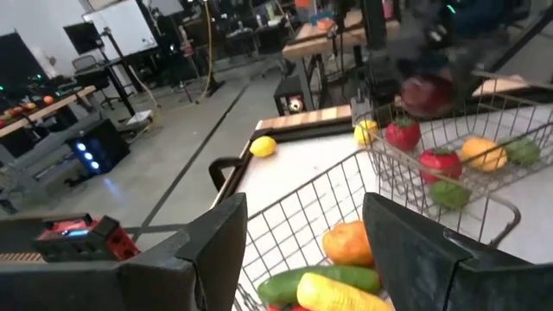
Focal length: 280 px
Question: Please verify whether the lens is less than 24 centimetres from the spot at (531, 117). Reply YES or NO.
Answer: NO

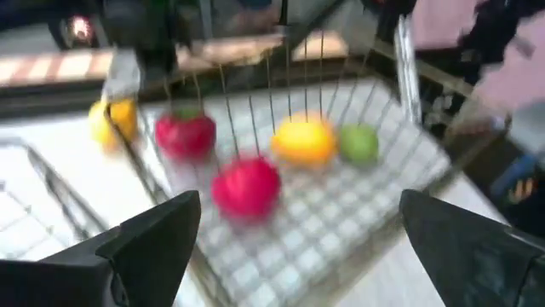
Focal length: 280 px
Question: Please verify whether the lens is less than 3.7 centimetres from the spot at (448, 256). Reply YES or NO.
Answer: NO

